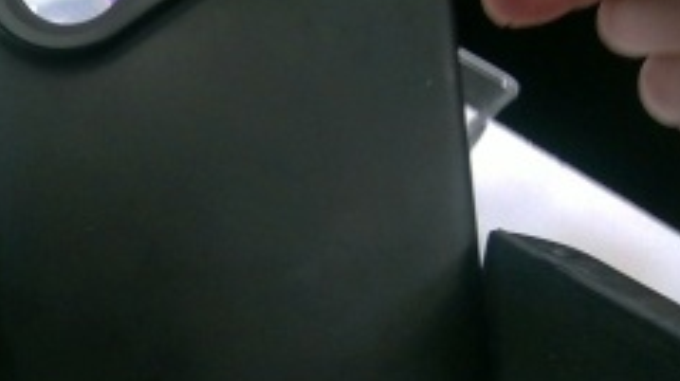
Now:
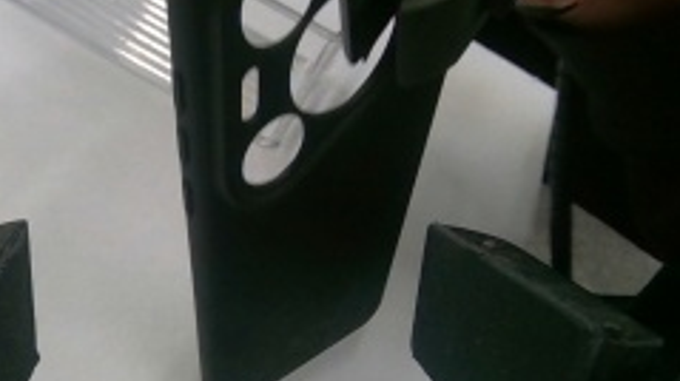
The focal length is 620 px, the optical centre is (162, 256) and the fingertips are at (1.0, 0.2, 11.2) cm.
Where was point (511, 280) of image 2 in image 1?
[595, 294]
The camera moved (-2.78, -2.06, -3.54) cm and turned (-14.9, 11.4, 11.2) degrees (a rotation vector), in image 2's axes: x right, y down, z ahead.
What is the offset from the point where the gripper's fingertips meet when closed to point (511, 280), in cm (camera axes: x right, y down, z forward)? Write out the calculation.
Same point in image 1: (595, 294)
Lens distortion: small
Without the rotation = (595, 294) rotated by (14.9, -11.4, -11.2) degrees = (427, 68)
Parallax in y = 68 − 280 = -212 px
Pixels from centre = 68 − 256 = -188 px
Depth = (focal length × move down − pixels from centre × move ahead) / parallax = (620 × (-2.06) − (-188) × (-3.54)) / (-212) = (-1277.2 − 665.52) / (-212) = -1942.72 / (-212) = 9.2 cm
Right of the camera = (x − centre x) × depth / focal length = (511 − 162) × 9.2 / 620 = 5.2 cm
Down from the camera = (y − centre y) × depth / focal length = (280 − 256) × 9.2 / 620 = 0.4 cm
Offset = (right, down, depth) − fingertips = (5.2, 0.4, 9.2) − (1.0, 0.2, 11.2) = (4.2, 0.2, -2.0) cm
Between the fingers? maybe
